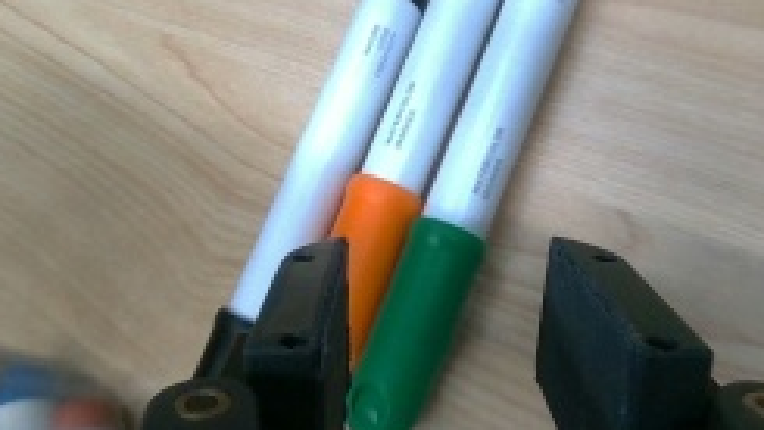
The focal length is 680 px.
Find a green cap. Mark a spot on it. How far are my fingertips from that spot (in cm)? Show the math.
Where the fingertips would meet: pixel (432, 306), depth ≈ 11.2 cm
Green cap: pixel (416, 331), depth ≈ 13.5 cm
Ahead = object depth - fingertip depth = 13.5 - 11.2 = 2.3 cm
Right of the fingertips ≈ -0.1 cm
Down from the fingertips ≈ 0.6 cm
Total distance = √(ahead² + right² + down²) = √(2.3² + (-0.1)² + 0.6²) = 2.4 cm
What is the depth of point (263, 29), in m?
0.18
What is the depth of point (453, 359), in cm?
14.6
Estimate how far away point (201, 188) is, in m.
0.18
